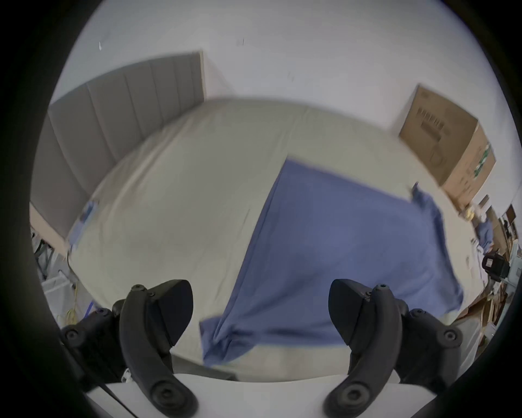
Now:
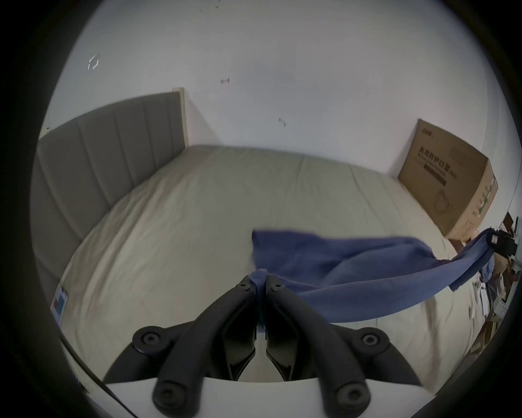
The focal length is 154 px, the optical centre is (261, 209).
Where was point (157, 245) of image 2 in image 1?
[193, 147]
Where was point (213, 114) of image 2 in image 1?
[230, 70]
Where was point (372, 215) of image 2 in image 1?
[365, 146]
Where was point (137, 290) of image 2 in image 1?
[176, 171]
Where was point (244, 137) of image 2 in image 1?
[257, 89]
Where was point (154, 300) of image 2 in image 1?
[190, 174]
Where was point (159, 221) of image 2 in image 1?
[193, 136]
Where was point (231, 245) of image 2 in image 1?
[252, 143]
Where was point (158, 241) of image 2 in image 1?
[194, 145]
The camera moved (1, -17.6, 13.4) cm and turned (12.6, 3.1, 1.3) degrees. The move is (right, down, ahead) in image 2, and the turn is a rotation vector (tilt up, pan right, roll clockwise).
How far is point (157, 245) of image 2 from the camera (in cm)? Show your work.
Match in image 1: (193, 147)
Lens distortion: too large to triangulate
Depth ≈ 30.3 cm
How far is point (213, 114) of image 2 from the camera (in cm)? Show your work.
Match in image 1: (230, 70)
Lens distortion: too large to triangulate
Depth ≈ 76.7 cm
